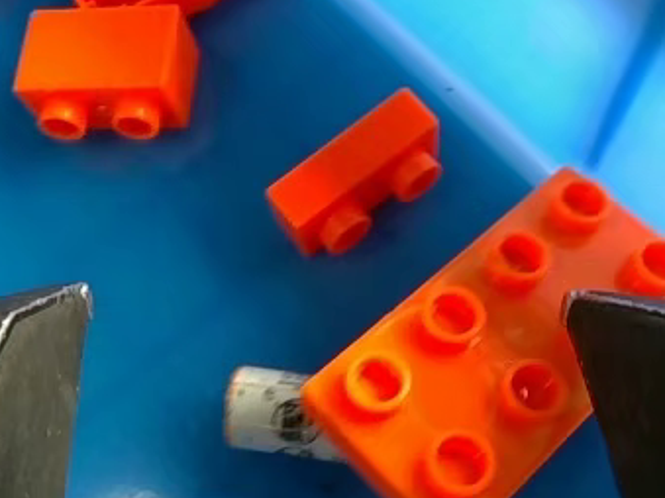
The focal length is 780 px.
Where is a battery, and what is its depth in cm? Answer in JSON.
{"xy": [281, 416], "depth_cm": 12.2}
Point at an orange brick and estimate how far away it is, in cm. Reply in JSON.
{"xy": [501, 361], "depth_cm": 11.2}
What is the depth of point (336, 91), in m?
0.159
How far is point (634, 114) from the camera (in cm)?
13.6
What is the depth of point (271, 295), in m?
0.146
